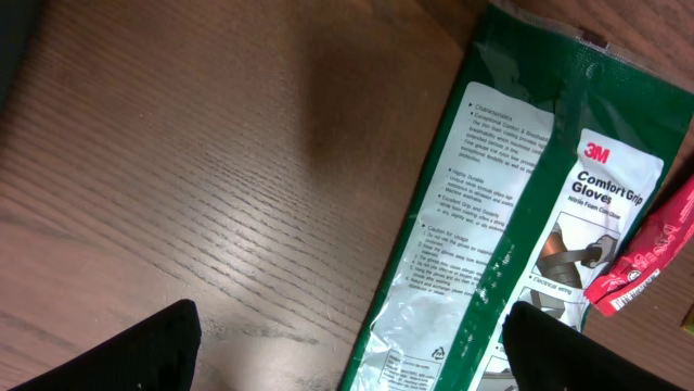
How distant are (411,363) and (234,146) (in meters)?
0.164

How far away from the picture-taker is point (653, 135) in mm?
198

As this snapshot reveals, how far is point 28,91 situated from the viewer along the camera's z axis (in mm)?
180

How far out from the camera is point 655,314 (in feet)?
0.750

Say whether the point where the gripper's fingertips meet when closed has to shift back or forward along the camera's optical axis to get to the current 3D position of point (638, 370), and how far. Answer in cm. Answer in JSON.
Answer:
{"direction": "back", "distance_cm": 3.7}

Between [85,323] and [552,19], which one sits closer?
[552,19]

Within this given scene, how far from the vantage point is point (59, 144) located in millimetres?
187

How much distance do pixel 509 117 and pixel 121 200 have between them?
21.5cm

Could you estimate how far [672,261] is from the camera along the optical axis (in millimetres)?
221

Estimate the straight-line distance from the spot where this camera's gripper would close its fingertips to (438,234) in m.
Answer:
0.115

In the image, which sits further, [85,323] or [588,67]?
[85,323]

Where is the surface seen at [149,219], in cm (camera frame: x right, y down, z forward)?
(-11.3, 1.4, 19.8)

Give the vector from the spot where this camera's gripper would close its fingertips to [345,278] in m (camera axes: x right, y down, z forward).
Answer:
(-0.002, 0.016, 0.116)

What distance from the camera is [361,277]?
21.1 centimetres

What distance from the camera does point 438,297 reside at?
0.675 ft

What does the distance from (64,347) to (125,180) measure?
113mm

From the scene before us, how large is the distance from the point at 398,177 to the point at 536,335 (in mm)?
129

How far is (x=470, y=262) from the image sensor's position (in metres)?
0.201

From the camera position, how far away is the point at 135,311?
8.23 inches

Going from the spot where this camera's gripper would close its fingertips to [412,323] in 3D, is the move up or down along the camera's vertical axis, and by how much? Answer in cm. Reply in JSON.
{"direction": "down", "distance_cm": 4.1}

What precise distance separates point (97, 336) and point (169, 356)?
17.6 centimetres

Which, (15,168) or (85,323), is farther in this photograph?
(85,323)

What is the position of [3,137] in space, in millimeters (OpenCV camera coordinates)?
(-183, -31, 184)

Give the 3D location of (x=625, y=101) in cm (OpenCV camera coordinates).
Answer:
(15.2, -5.2, 19.2)

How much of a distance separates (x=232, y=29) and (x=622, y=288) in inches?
10.40
